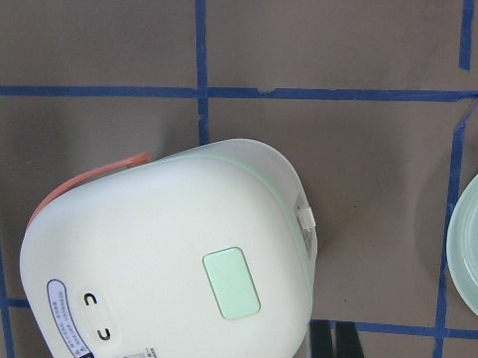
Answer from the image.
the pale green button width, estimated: 2.6 centimeters.
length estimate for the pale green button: 4.4 centimeters.
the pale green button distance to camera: 28.0 centimeters.
